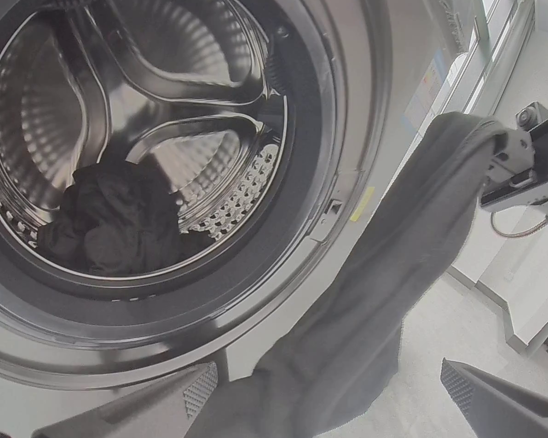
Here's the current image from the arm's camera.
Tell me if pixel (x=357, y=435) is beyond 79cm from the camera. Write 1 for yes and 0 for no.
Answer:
0
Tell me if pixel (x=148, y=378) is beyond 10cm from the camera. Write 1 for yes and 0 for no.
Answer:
1
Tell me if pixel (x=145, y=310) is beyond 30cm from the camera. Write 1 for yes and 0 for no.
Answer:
0
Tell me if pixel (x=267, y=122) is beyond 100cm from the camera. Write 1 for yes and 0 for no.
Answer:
0
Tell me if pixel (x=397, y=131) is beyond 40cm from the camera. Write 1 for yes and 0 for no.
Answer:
0
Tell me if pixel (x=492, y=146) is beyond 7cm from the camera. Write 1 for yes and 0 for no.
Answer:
1
